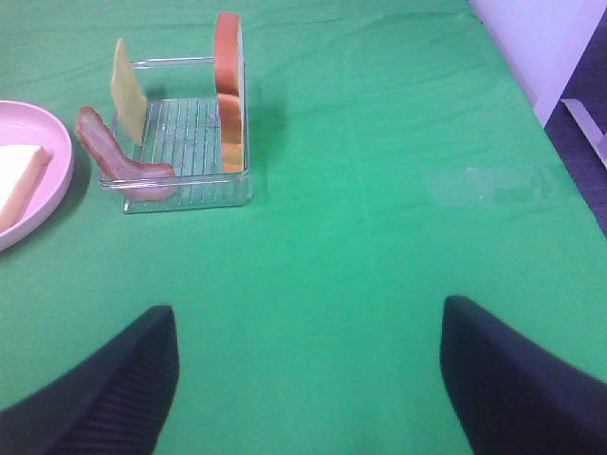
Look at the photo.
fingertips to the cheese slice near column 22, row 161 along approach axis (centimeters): 35.6
